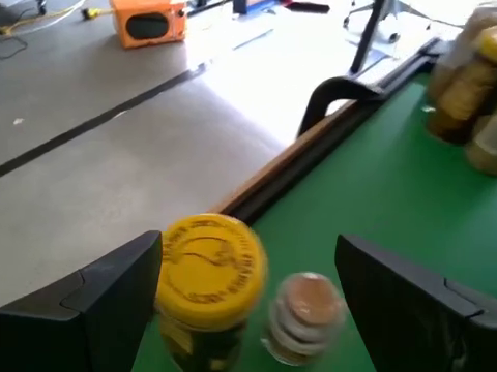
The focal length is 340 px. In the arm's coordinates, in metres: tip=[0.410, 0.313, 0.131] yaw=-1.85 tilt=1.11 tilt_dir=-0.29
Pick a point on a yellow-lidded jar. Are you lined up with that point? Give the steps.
Yellow-lidded jar: pixel (208, 284)
Where the gripper would land if lowered straight down: (243, 291)
Gap right in the picture ≈ -0.014 m
Gap up in the picture ≈ 0.001 m
Picture right, in the arm's axes = (cos(yaw), sin(yaw)) = (cos(-1.85), sin(-1.85)) = (-0.276, -0.961)
Picture up, in the arm's axes = (-sin(yaw), cos(yaw)) = (0.961, -0.276)
Move = gap right · picture right + gap up · picture up = -0.014 · (-0.276, -0.961) + 0.001 · (0.961, -0.276) = (0.005, 0.013) m
Goal = tip + move = (0.410, 0.313) + (0.005, 0.013) = (0.415, 0.326) m
Distance to move = √(0.005² + 0.013²) = 0.014 m
Lined up (within 0.02 m)? 0.014 < 0.02, so yes
